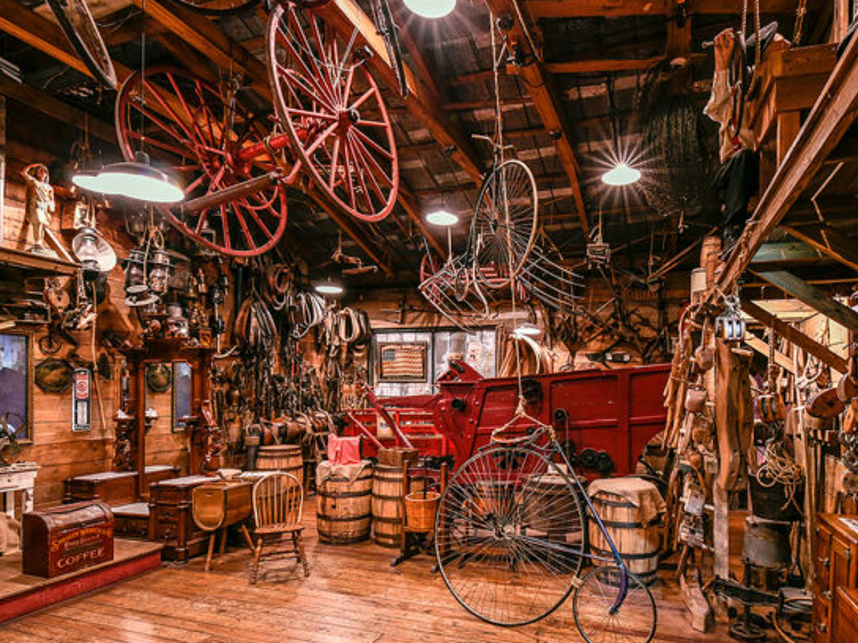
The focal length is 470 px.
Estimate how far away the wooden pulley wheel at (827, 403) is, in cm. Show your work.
Endpoints: (807, 413), (840, 398)
Physical size ≈ 24.8 cm
Size in the image = √((840 − 807)² + (413 − 398)²) = 36 px
Distance = focal length × physical size ÷ size in the image = 470 × 24.8 ÷ 36 = 323.8 cm
